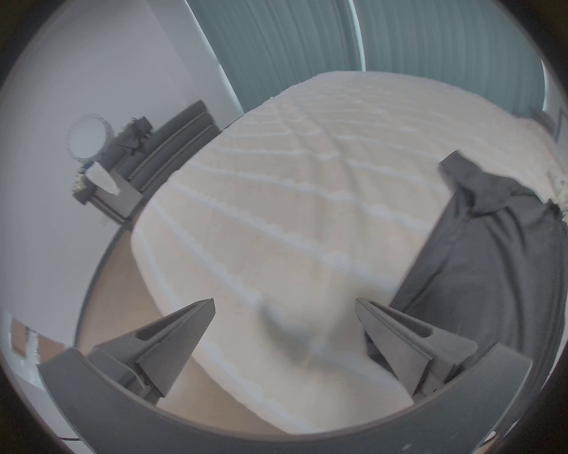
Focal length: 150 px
Query: Estimate the distance between the camera and the surface at (206, 124). Use centimetres. Number only.
Result: 151
Query: So how far is the surface at (348, 346) from the surface at (206, 124) (centimetres)? Number only.
Result: 216
Query: Estimate the real-world distance between the surface at (301, 262) and the surface at (236, 129). Use centimetres. Number only.
Result: 47
Query: Distance, the surface at (414, 236) to the surface at (235, 331) (centimetres)? Number only.
Result: 21
